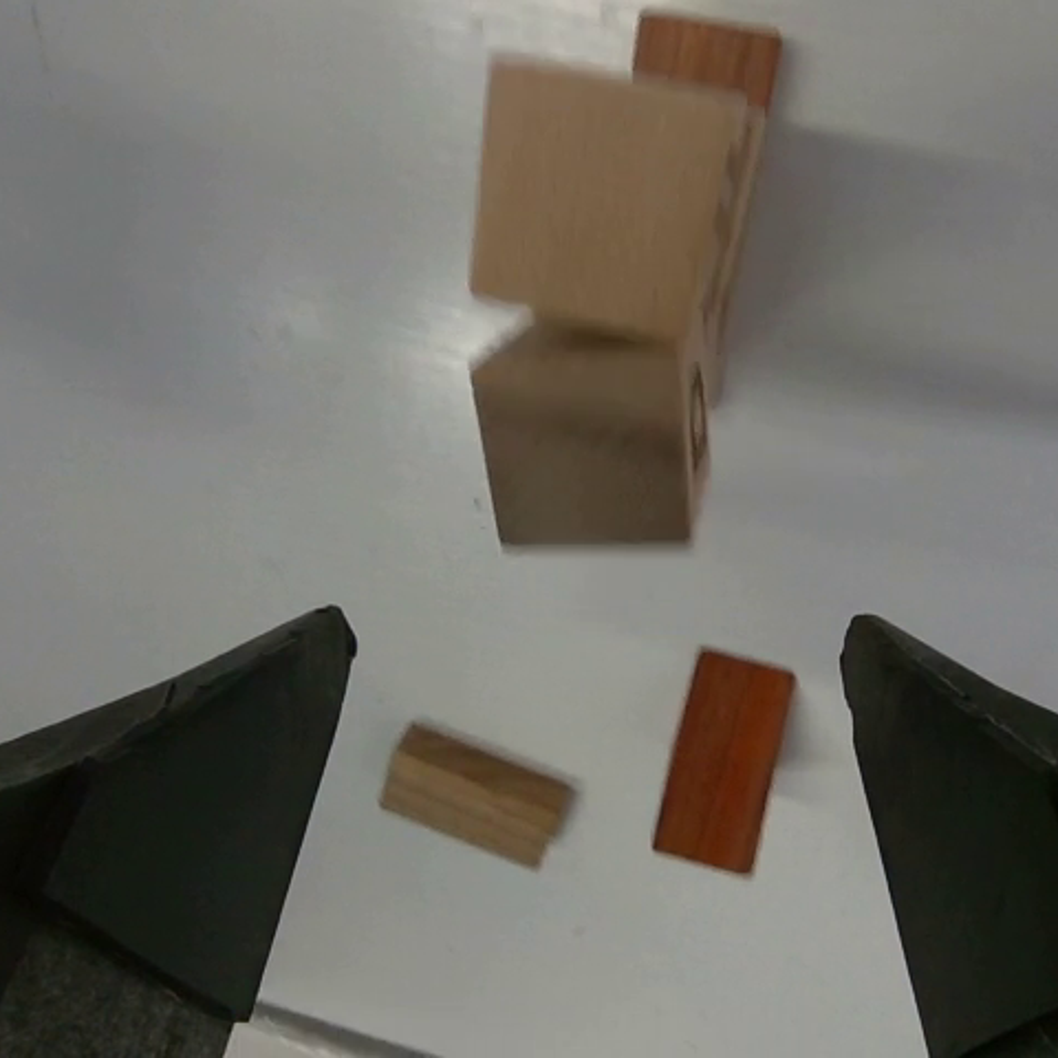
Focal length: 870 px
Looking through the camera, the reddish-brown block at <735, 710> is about 0.254m away.
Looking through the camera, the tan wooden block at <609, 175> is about 0.106m away.
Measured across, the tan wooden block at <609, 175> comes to 0.031m.
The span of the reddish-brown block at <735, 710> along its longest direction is 0.058m.
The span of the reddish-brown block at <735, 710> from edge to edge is 0.028m.
